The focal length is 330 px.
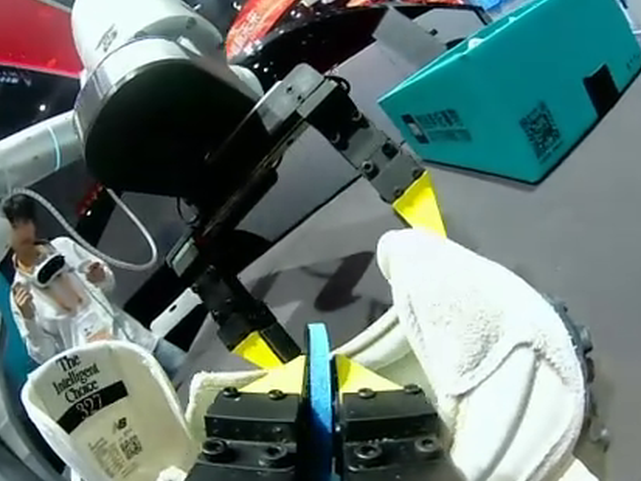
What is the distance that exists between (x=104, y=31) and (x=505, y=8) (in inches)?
280.09

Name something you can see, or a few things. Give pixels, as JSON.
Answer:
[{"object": "blue insole", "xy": [317, 339]}]

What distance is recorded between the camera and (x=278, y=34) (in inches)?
85.49

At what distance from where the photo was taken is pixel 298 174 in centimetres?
255.2

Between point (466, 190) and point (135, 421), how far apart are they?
0.394m

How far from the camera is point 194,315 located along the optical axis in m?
2.050

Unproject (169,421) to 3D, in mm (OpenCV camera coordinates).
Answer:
(-61, 74, 109)

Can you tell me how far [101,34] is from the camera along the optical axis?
15.5cm

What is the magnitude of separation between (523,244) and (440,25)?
277.2 centimetres

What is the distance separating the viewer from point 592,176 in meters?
0.207

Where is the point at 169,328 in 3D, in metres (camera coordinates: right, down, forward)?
(-0.969, 0.565, 1.911)

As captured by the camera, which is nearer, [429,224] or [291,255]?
[429,224]

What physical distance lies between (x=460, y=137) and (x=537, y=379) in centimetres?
35.6

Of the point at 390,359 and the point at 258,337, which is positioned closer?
the point at 390,359

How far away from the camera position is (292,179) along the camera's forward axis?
2559 millimetres

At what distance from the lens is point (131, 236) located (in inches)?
96.84

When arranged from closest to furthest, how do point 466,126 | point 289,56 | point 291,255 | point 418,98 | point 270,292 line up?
point 466,126
point 418,98
point 270,292
point 291,255
point 289,56

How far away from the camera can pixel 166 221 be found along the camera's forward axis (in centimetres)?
249.4
